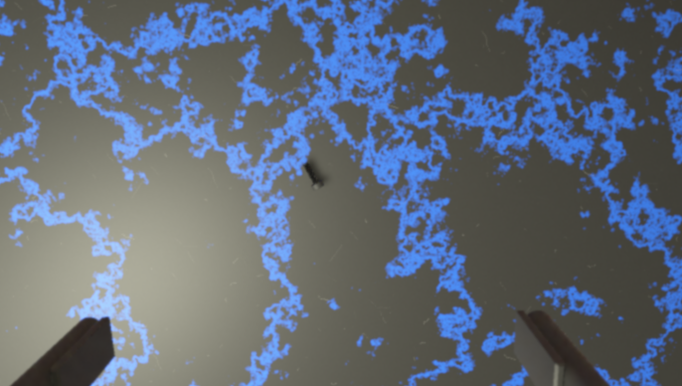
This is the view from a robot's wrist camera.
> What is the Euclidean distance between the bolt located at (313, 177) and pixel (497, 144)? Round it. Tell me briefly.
Straight-line distance, the bolt located at (313, 177) to pixel (497, 144): 14 cm.
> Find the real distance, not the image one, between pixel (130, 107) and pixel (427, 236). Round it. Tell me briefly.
Going straight from pixel (130, 107) to pixel (427, 236) covers 25 cm.
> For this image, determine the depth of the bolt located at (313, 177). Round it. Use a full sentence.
The distance from the camera to the bolt located at (313, 177) is 36 cm.
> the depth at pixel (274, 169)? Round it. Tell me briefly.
The image puts pixel (274, 169) at a depth of 36 cm.
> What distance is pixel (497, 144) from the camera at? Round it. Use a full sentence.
In this image, the depth of pixel (497, 144) is roughly 36 cm.
